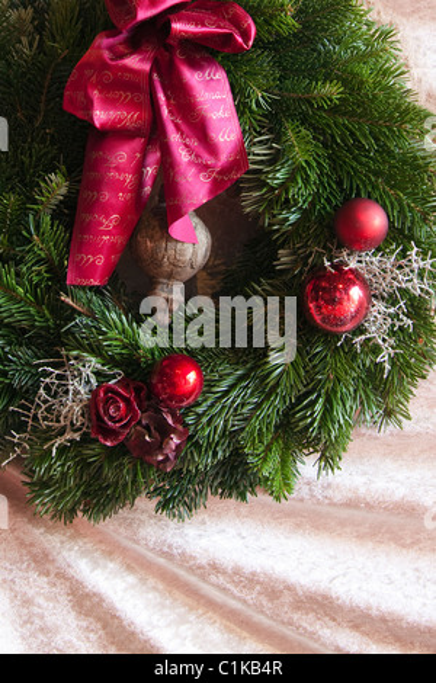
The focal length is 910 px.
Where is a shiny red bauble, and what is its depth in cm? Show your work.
Position in the image: (336, 298)
Opposite edges: (316, 271), (356, 326)
Span in the image = sqrt((356 - 316)^2 + (326 - 271)^2) = 68 px
Real span: about 6.0 cm
Depth = focal length * real span / span in the image = 910 * 6.0 / 68 = 80.3 cm
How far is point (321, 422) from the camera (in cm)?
82.2
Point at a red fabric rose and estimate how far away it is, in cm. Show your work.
Position in the image: (116, 410)
Opposite edges: (99, 441), (134, 381)
Span in the image = sqrt((134 - 99)^2 + (441 - 381)^2) = 69 px
Real span: about 5.9 cm
Depth = focal length * real span / span in the image = 910 * 5.9 / 69 = 77.8 cm
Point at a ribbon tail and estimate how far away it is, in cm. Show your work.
Position in the image: (195, 132)
Opposite edges: (188, 45), (195, 241)
Span in the image = sqrt((195 - 188)^2 + (241 - 45)^2) = 196 px
Real span: about 17.1 cm
Depth = focal length * real span / span in the image = 910 * 17.1 / 196 = 79.4 cm
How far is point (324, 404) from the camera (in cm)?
82.2
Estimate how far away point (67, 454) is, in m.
0.819
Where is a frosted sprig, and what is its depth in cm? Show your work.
Position in the image: (60, 403)
Opposite edges: (5, 464), (90, 361)
Span in the image = sqrt((90 - 5)^2 + (464 - 361)^2) = 134 px
Real span: about 11.9 cm
Depth = focal length * real span / span in the image = 910 * 11.9 / 134 = 80.8 cm
